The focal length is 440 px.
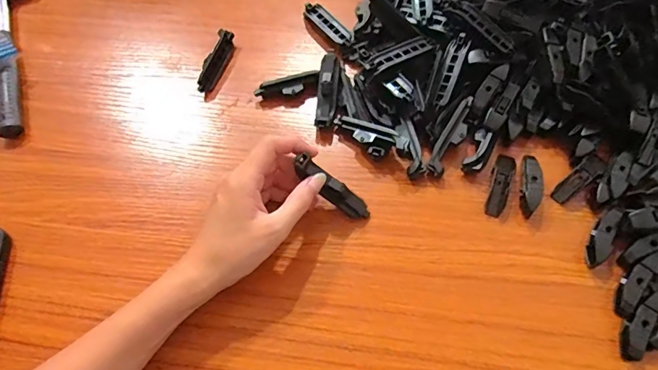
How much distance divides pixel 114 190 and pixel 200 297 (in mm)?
150

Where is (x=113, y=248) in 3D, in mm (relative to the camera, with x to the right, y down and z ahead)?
(-176, 52, 363)

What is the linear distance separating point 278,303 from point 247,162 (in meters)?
0.108

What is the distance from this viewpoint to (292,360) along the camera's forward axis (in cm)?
31.6

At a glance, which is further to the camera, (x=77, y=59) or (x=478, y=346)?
(x=77, y=59)

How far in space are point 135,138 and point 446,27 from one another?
0.304m

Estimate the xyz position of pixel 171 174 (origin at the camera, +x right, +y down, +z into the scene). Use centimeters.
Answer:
(-14.0, -0.9, 39.2)

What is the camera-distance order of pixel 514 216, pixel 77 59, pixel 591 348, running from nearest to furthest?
1. pixel 591 348
2. pixel 514 216
3. pixel 77 59

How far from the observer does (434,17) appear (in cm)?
41.2

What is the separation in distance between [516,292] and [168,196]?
0.958 feet

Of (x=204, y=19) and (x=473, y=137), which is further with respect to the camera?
(x=204, y=19)

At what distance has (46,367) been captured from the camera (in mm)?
278

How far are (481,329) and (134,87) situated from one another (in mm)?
381

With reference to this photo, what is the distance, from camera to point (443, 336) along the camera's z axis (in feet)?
1.041

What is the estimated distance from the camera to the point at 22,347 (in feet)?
1.087

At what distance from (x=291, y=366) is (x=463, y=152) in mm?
224

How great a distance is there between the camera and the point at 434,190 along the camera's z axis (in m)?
0.372

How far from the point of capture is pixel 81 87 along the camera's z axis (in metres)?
0.443

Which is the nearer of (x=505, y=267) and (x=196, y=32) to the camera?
(x=505, y=267)

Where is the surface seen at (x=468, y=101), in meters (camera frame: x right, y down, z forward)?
(0.119, -0.072, 0.380)

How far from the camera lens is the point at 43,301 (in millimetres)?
346

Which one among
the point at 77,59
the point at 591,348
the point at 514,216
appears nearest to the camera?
the point at 591,348

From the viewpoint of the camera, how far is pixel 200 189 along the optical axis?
387 mm
